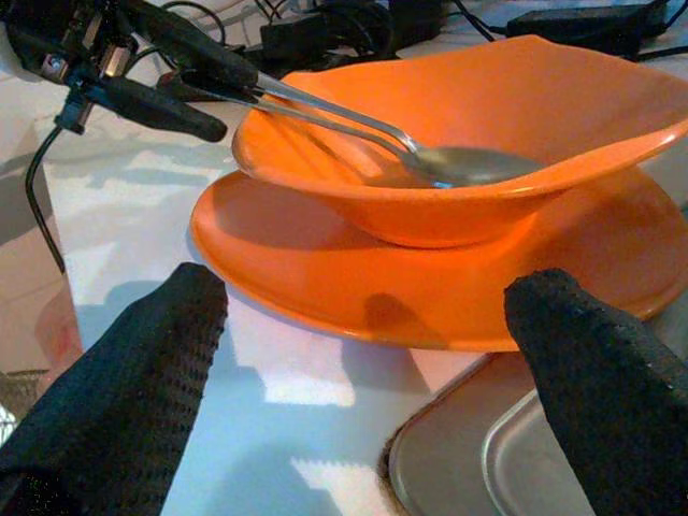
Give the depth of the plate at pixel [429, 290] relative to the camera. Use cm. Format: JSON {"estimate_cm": 17.2}
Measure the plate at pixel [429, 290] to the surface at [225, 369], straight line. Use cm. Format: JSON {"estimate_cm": 8.6}
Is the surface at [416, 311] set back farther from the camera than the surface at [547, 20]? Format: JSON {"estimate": false}
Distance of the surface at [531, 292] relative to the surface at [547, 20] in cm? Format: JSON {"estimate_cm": 45.2}
